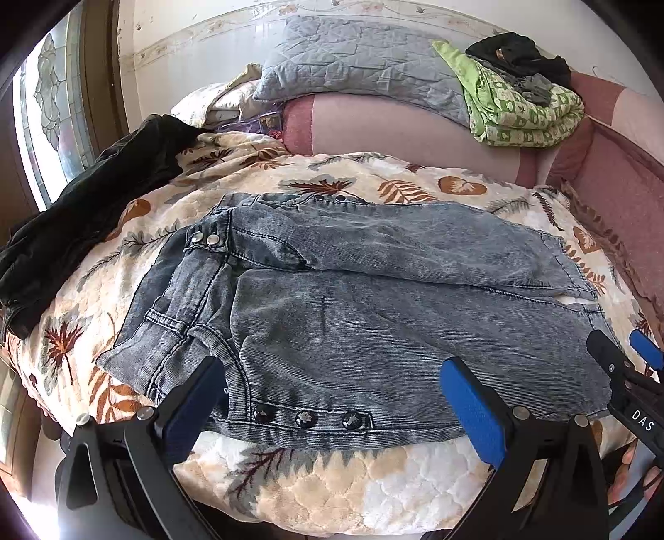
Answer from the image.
Which of the two, the spot at pixel (534, 186) or the spot at pixel (145, 229), is further from the camera?
1. the spot at pixel (534, 186) 2. the spot at pixel (145, 229)
-> 1. the spot at pixel (534, 186)
Which of the two, the spot at pixel (374, 285) or the spot at pixel (404, 136), is further from the camera?
1. the spot at pixel (404, 136) 2. the spot at pixel (374, 285)
-> 1. the spot at pixel (404, 136)
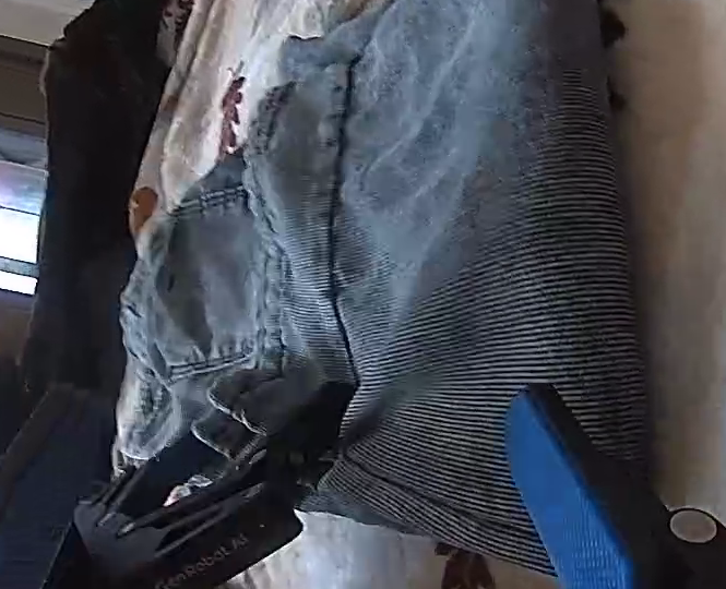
Which of the two, the spot at pixel (621, 496) or the spot at pixel (580, 244), is further from the camera?
1. the spot at pixel (621, 496) 2. the spot at pixel (580, 244)
-> 2. the spot at pixel (580, 244)
Which of the two, the spot at pixel (62, 57) or the spot at pixel (10, 524), is further from the camera?
1. the spot at pixel (10, 524) 2. the spot at pixel (62, 57)
-> 2. the spot at pixel (62, 57)
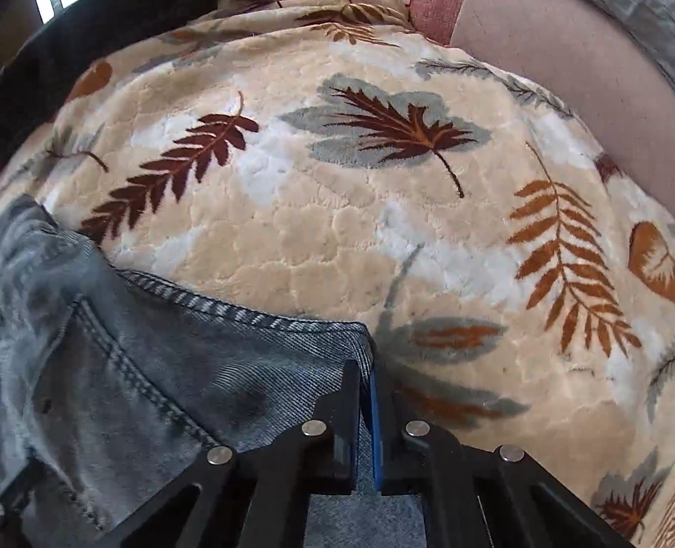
Which of the two, the spot at pixel (313, 109) or the spot at pixel (313, 437), is further from the camera?
1. the spot at pixel (313, 437) 2. the spot at pixel (313, 109)
-> 2. the spot at pixel (313, 109)
Which of the two, the spot at pixel (606, 183) or the spot at pixel (353, 290), is further from the camera?
1. the spot at pixel (606, 183) 2. the spot at pixel (353, 290)
-> 1. the spot at pixel (606, 183)
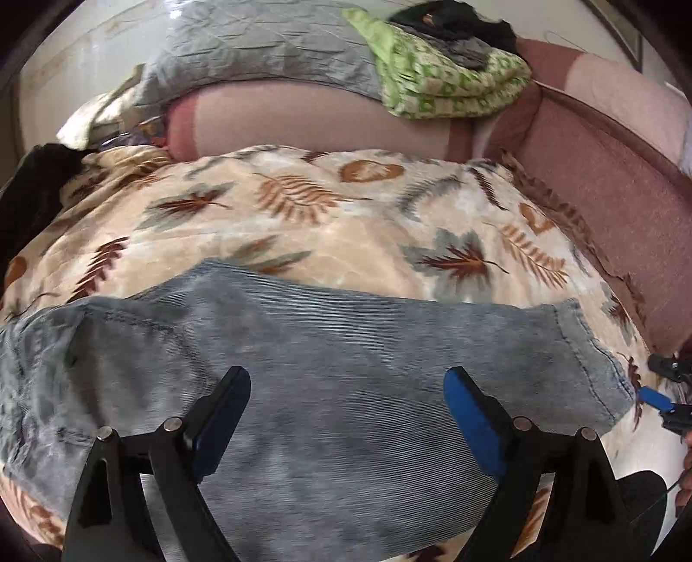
Which of the two, the spot at pixel (489, 457) or the spot at pixel (213, 359), is further from the camera?
1. the spot at pixel (489, 457) 2. the spot at pixel (213, 359)
-> 2. the spot at pixel (213, 359)
Which of the two, the spot at pixel (438, 396) or the spot at pixel (347, 475), is further from the camera?
1. the spot at pixel (438, 396) 2. the spot at pixel (347, 475)
-> 1. the spot at pixel (438, 396)
